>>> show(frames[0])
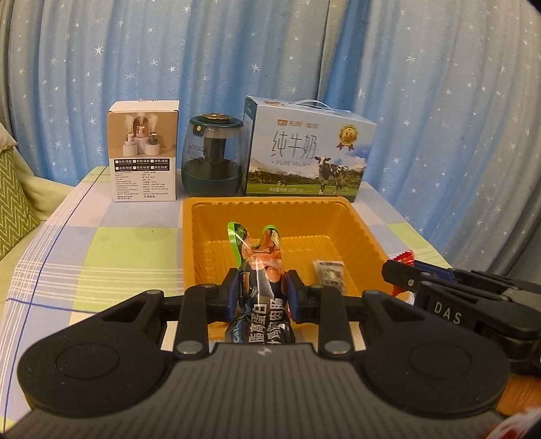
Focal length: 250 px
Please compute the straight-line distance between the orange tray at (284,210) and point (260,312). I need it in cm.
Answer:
28.2 cm.
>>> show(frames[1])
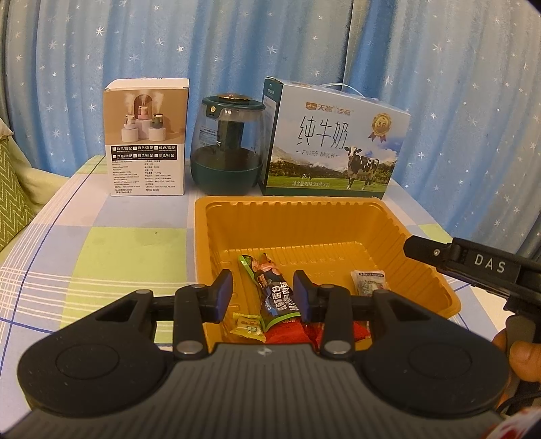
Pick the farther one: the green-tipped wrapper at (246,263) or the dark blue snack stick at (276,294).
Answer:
The green-tipped wrapper.
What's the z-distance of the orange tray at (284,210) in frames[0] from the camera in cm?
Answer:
40.0 cm.
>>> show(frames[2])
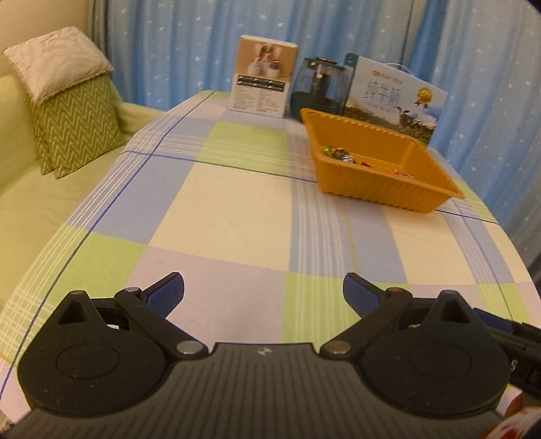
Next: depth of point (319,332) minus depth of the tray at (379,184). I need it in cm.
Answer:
-12.7 cm.
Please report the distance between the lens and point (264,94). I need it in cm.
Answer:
54.7 cm.
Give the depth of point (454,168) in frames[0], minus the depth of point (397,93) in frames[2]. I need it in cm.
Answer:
22.2 cm.
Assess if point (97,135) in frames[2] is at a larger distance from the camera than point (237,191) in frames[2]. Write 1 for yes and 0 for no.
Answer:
1
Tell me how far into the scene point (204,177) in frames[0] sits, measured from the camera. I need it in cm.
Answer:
46.1 cm.
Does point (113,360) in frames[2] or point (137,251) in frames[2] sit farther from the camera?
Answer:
Point (137,251) in frames[2].
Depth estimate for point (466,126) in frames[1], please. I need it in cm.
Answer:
56.1 cm.
